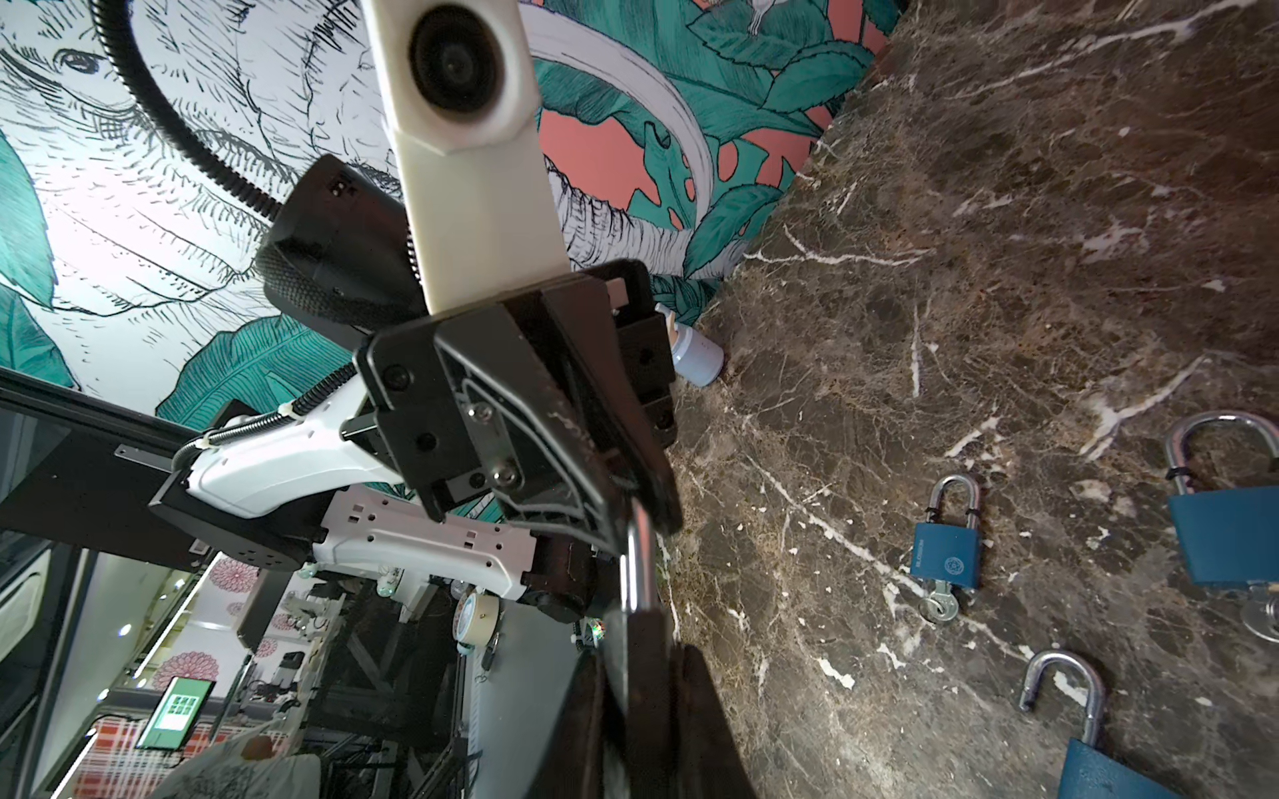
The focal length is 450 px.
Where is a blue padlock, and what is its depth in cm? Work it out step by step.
Position in the image: (948, 547)
Endpoints: (940, 621), (951, 475)
Size in the image = √((951 − 940)² + (621 − 475)²) = 146 px
Actual size ≈ 9.2 cm
Depth = focal length × actual size ÷ size in the image = 450 × 9.2 ÷ 146 = 28.4 cm
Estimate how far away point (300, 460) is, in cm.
29.7
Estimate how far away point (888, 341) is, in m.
0.402
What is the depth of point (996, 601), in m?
0.271
